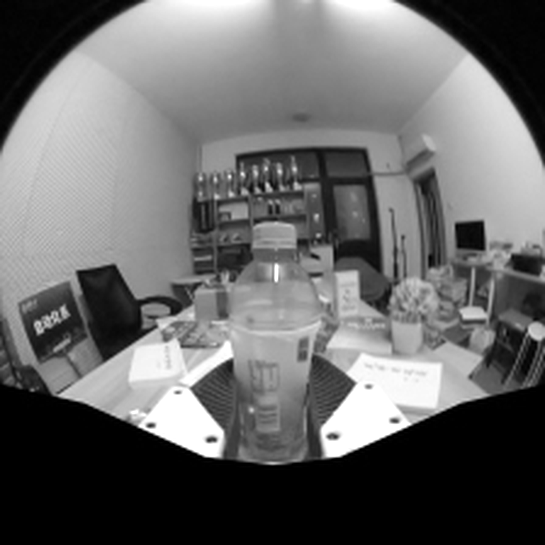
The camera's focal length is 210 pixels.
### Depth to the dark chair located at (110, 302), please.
Approx. 3.6ft

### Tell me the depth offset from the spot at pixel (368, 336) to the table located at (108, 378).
Approx. -0.5ft

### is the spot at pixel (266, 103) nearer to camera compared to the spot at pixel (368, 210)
Yes

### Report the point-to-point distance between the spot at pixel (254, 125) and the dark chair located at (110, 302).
Approx. 10.4ft

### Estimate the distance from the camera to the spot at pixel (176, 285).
Approx. 8.5ft

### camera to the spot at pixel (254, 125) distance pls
Approx. 9.2ft

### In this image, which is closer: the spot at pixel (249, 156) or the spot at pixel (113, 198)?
The spot at pixel (113, 198)

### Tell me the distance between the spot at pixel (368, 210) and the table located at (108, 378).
Approx. 12.3ft

